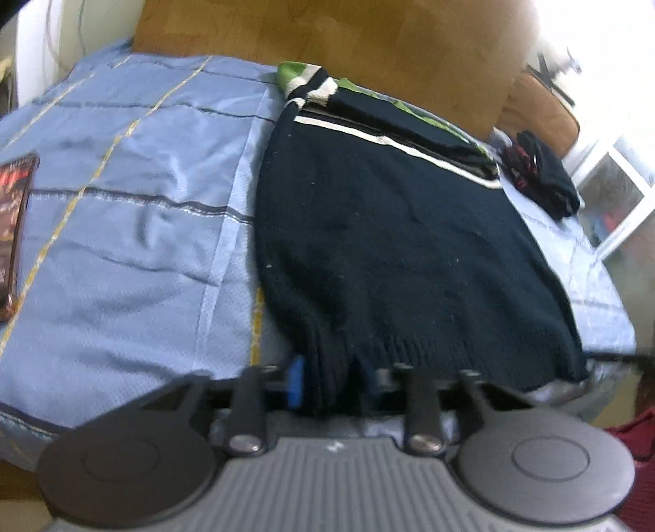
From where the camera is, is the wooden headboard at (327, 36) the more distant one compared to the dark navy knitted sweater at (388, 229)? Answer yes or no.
Yes

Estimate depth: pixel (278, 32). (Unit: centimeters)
40.0

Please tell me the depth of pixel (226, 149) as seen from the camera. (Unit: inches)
9.3

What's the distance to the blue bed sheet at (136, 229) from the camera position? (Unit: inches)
6.3

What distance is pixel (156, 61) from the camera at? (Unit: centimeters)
32.8

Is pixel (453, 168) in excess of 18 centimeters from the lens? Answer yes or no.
Yes

